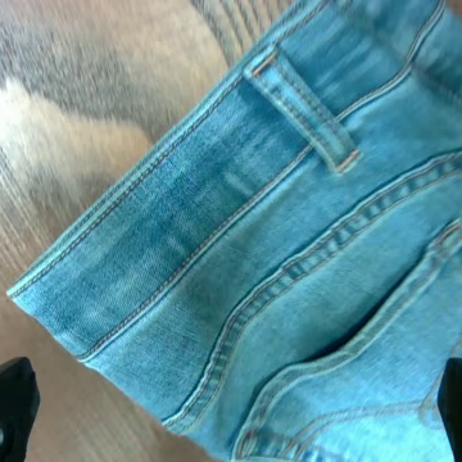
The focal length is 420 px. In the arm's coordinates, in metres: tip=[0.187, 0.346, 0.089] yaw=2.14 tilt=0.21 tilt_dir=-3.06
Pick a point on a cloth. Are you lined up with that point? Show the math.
Cloth: pixel (362, 229)
Spot straight below the gripper: (218, 245)
Error right in the picture ~ 0.064 m
Error up in the picture ~ 0.010 m
Picture right, in the arm's axes = (cos(yaw), sin(yaw)) = (cos(2.14), sin(2.14)) = (-0.539, 0.842)
Picture up, in the arm's axes = (-sin(yaw), cos(yaw)) = (-0.842, -0.539)
Move = error right * picture right + error up * picture up = 0.064 * (-0.539, 0.842) + 0.010 * (-0.842, -0.539) = (-0.043, 0.048) m
New position = tip + move = (0.187, 0.346) + (-0.043, 0.048) = (0.144, 0.394) m
Length of the move = sqrt((-0.043)**2 + 0.048**2) = 0.064 m
Lined up (within 0.02 m)? 0.064 >= 0.02, so no
